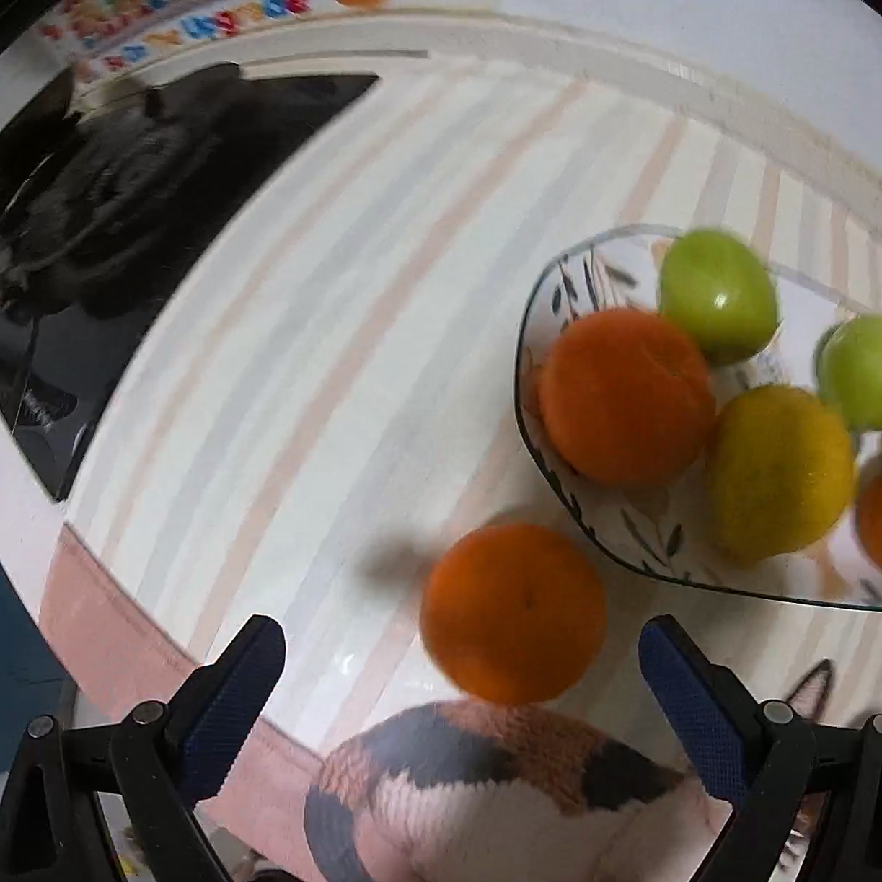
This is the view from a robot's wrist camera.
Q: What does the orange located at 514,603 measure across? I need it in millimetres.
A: 58 millimetres
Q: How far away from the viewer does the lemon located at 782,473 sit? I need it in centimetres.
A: 11.0 centimetres
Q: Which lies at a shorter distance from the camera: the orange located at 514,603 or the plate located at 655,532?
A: the orange
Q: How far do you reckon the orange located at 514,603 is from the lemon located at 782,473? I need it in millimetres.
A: 93 millimetres
